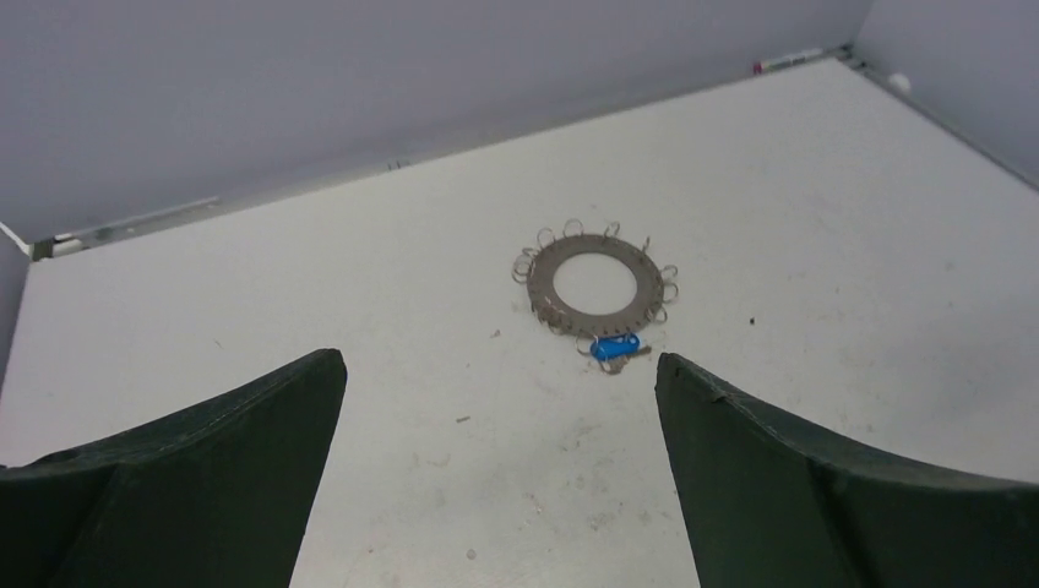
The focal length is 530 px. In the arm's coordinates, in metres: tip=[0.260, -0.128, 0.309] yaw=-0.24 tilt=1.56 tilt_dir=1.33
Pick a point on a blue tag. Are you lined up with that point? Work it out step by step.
Blue tag: pixel (612, 348)
Where the gripper would land if it went straight down: (515, 583)
Offset right in the picture ≈ 0.088 m
Offset up in the picture ≈ 0.197 m
Picture right, in the arm's axes = (cos(yaw), sin(yaw)) = (cos(-0.24), sin(-0.24)) = (0.971, -0.238)
Picture up, in the arm's axes = (-sin(yaw), cos(yaw)) = (0.238, 0.971)
Move = offset right * picture right + offset up * picture up = 0.088 * (0.971, -0.238) + 0.197 * (0.238, 0.971) = (0.132, 0.170) m
New position = tip + move = (0.260, -0.128) + (0.132, 0.170) = (0.392, 0.042) m
Distance to move = sqrt(0.132^2 + 0.170^2) = 0.215 m
Lined up (within 0.02 m)? 0.215 >= 0.02, so no
